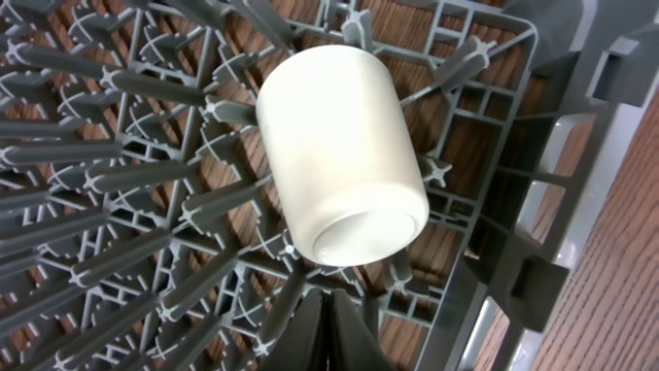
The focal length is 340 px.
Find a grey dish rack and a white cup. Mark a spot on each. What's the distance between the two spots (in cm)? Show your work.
Grey dish rack: at (103, 206), depth ~ 24.8 cm
White cup: at (340, 155), depth ~ 12.5 cm
Difference across the image ~ 17.4 cm
Depth difference = 24.8 - 12.5 = 12.3 cm
Straight-line distance = sqrt(difference across the image**2 + depth difference**2) = sqrt(17.4**2 + 12.3**2) = 21.3 cm
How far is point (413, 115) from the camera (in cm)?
22.7
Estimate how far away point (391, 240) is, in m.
0.142
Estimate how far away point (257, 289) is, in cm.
24.7
